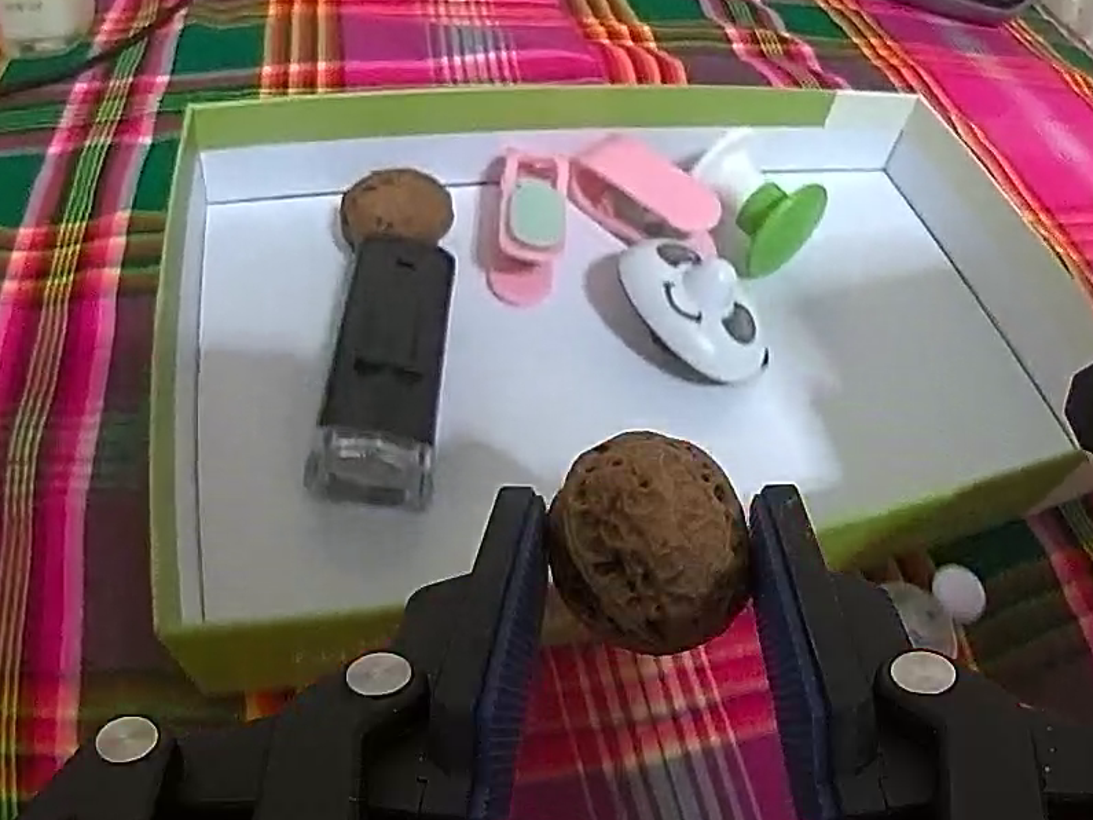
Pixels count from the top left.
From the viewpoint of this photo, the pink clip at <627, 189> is 9.2 in away.
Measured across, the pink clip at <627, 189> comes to 1.0 in.
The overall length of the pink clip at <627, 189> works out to 1.8 in.
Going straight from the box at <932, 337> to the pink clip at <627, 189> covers 4.1 in.
